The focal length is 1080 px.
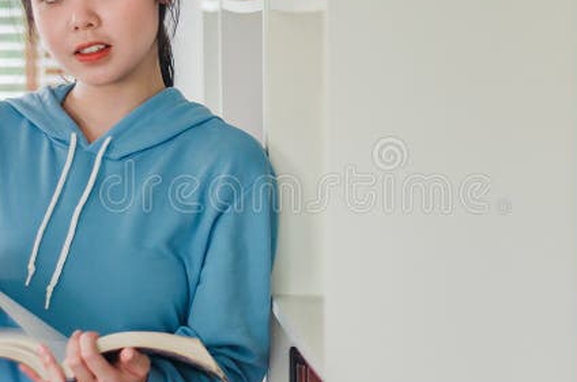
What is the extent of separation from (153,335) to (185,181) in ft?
0.83

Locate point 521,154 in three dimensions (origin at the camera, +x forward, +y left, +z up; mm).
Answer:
(1002, -217, 34)

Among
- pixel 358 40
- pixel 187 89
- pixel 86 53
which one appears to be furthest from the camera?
pixel 187 89

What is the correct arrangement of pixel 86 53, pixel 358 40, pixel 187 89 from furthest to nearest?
pixel 187 89, pixel 86 53, pixel 358 40

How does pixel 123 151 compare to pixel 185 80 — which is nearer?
pixel 123 151

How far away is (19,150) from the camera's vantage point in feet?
3.98

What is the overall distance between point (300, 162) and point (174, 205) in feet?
0.54

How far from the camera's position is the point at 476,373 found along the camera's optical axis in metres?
1.01

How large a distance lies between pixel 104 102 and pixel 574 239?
0.55 meters

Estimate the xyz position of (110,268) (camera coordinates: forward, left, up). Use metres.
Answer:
(1.16, 0.19, -0.08)

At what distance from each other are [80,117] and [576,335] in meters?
0.60

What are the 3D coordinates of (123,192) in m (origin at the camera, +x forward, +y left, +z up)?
(1.18, 0.18, 0.00)

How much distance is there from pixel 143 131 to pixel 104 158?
5cm

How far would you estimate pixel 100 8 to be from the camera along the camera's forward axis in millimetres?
1179

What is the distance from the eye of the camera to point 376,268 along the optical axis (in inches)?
39.5

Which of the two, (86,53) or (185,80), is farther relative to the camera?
(185,80)

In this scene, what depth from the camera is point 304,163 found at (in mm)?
1253

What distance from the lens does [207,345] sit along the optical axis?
1136mm

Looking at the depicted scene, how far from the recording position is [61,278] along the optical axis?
116 centimetres

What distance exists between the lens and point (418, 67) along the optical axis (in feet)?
3.25

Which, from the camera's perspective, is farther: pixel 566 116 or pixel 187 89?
pixel 187 89

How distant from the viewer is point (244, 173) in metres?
1.18

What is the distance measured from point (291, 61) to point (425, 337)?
1.42 ft
